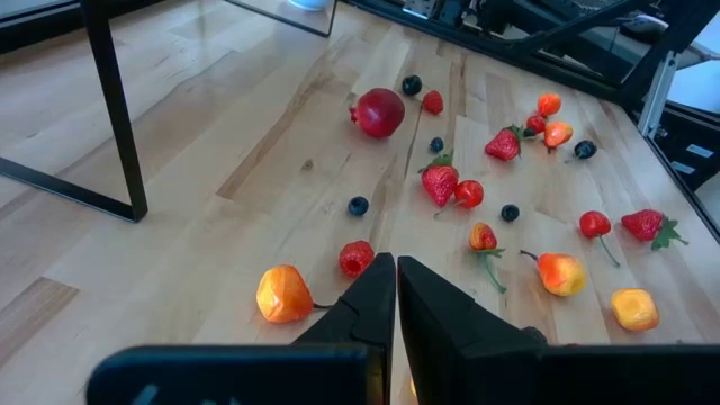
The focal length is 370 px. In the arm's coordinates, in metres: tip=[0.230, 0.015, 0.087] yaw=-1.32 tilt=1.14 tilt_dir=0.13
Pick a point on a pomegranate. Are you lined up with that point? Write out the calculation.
Pomegranate: at (378, 113)
Spot straight below the gripper: (324, 400)
Error right in the picture ≈ 0.029 m
Error up in the picture ≈ 0.254 m
Picture right, in the arm's axes = (cos(yaw), sin(yaw)) = (cos(-1.32), sin(-1.32)) = (0.248, -0.969)
Picture up, in the arm's axes = (-sin(yaw), cos(yaw)) = (0.969, 0.248)
Move = error right * picture right + error up * picture up = 0.029 * (0.248, -0.969) + 0.254 * (0.969, 0.248) = (0.253, 0.035) m
Target = tip + move = (0.230, 0.015) + (0.253, 0.035) = (0.483, 0.050) m
Distance to move = sqrt(0.253^2 + 0.035^2) = 0.255 m
Lined up (within 0.02 m)? 0.255 >= 0.02, so no
